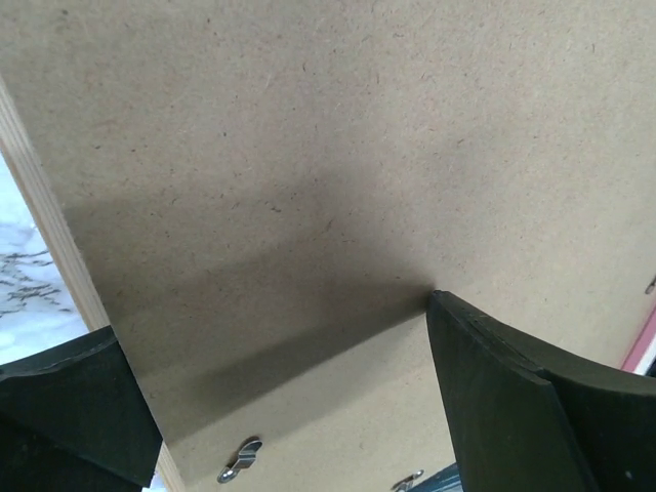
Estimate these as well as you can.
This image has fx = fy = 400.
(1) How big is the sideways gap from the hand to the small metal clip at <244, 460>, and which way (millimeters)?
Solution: Left: 25mm.
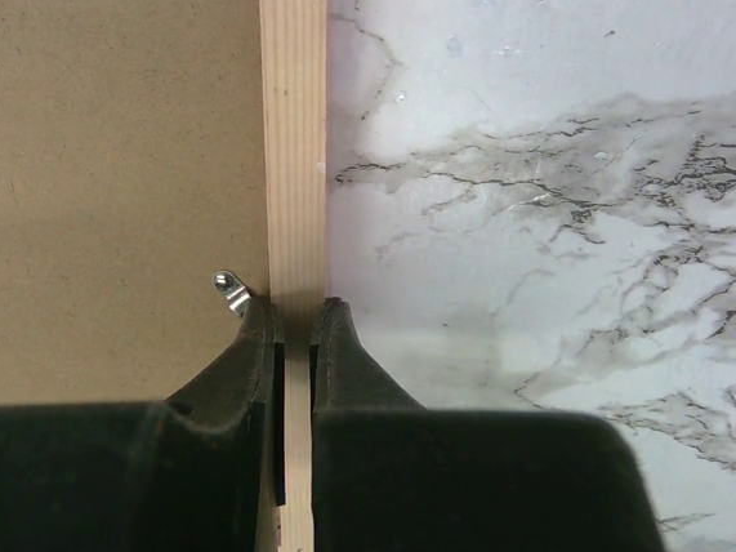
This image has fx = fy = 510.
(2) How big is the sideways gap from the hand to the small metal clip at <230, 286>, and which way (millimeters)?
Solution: Left: 24mm.
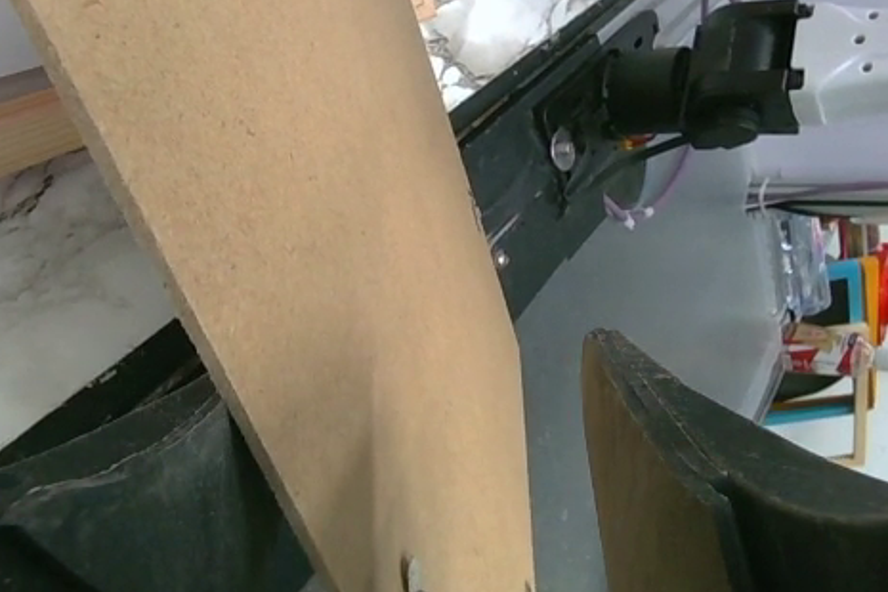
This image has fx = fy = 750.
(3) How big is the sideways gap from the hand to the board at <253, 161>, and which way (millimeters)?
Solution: Left: 30mm.
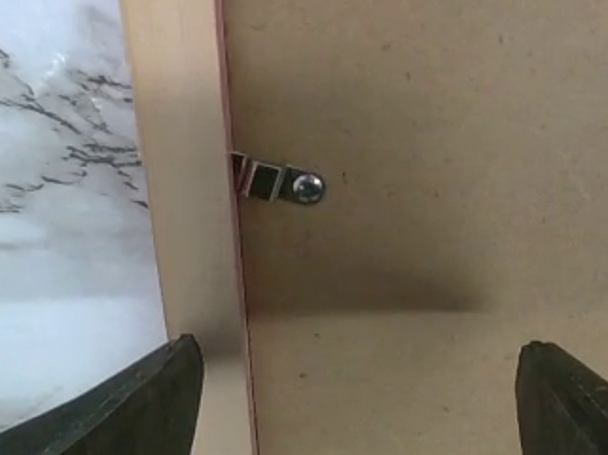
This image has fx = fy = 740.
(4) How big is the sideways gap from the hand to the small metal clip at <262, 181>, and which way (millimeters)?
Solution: Left: 20mm.
